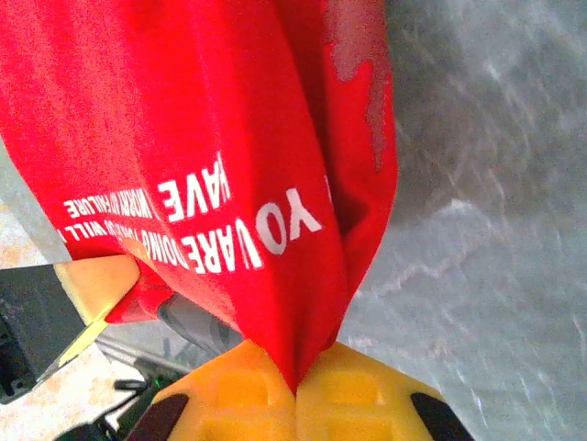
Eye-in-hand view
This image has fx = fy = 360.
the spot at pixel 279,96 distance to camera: 7 cm.
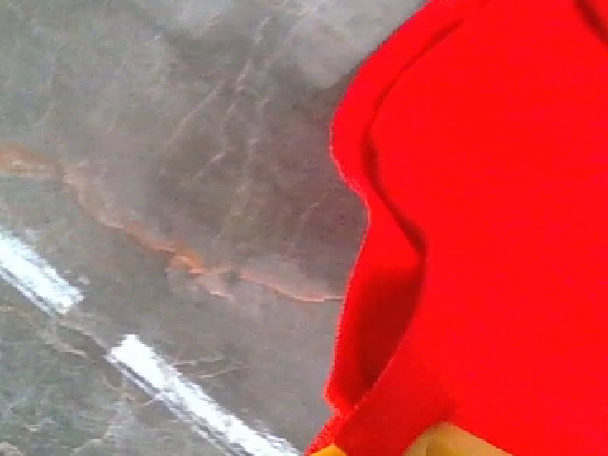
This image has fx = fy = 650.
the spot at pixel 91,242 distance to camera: 18 cm.
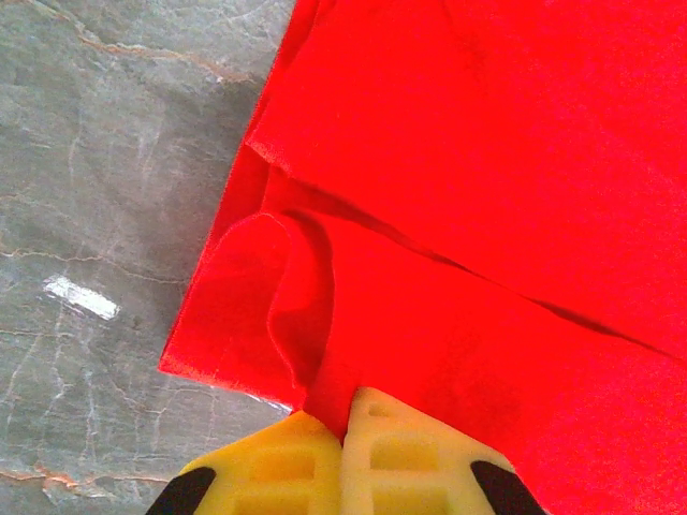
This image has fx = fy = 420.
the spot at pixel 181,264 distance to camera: 12 cm.
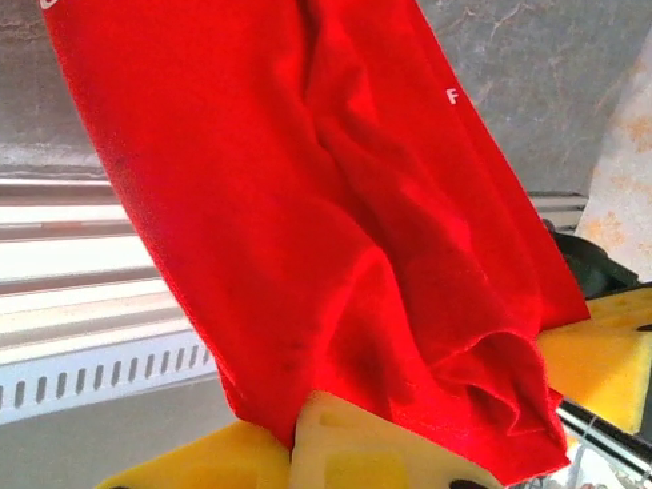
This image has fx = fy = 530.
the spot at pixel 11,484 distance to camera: 30 cm.
